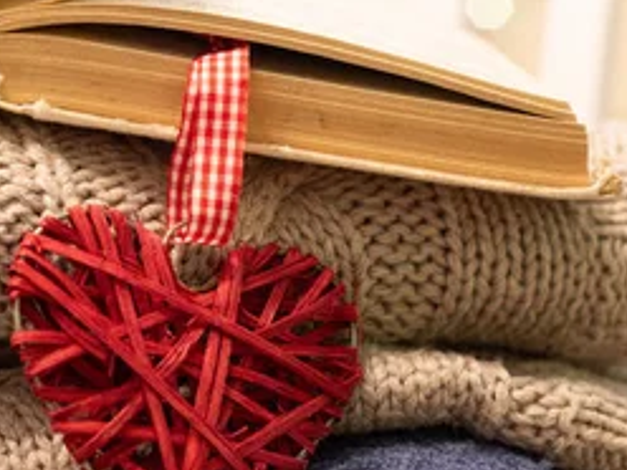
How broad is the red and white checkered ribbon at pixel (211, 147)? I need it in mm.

Somewhere near 13 mm.

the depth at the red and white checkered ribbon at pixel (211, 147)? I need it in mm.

416 mm or so.

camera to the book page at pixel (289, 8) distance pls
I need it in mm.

The book page at pixel (289, 8) sits about 449 mm away.

